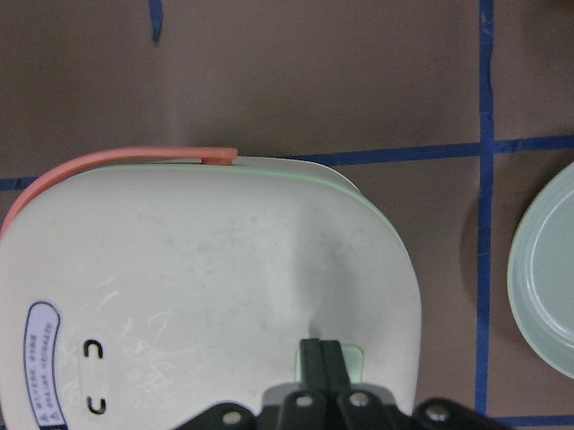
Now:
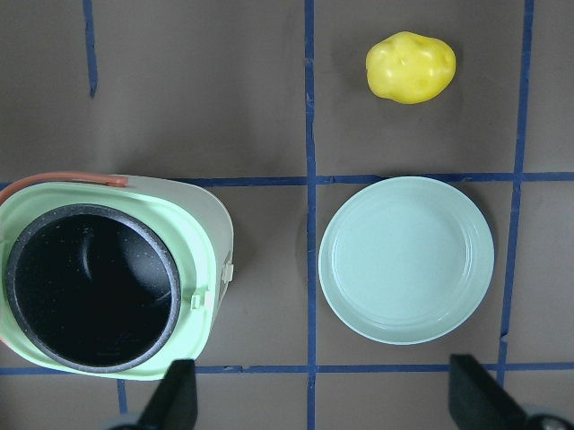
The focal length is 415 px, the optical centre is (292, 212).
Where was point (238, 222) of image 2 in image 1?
hidden
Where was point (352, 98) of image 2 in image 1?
[553, 16]
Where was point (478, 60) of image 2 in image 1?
out of view
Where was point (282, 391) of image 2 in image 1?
out of view
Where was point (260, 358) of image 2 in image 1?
hidden
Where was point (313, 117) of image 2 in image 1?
[491, 50]
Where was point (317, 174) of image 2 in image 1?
[497, 138]
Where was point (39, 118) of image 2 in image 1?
[81, 80]
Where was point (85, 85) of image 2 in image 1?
[145, 25]
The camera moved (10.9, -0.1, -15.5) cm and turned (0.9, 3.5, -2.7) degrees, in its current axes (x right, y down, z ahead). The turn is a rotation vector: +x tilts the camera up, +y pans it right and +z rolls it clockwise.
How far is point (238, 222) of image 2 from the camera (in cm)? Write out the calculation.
In image 1: hidden, so can't triangulate
Depth by eye ≈ 49.2 cm
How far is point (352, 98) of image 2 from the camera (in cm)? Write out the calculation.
In image 1: (553, 16)
Lens distortion: small
Corrected for the turn = (553, 16) rotated by (-0.9, -3.5, 2.7) degrees = (526, 42)
Disparity in x = 526 − 352 = 174 px
Pixels from centre = 526 − 292 = 234 px
Depth = (focal length × move right − pixels from centre × move ahead) ÷ disparity = (415 × 10.9 − 234 × (-15.5)) ÷ 174 = (4523.5 − (-3627)) ÷ 174 = 8150.5 ÷ 174 = 46.8 cm
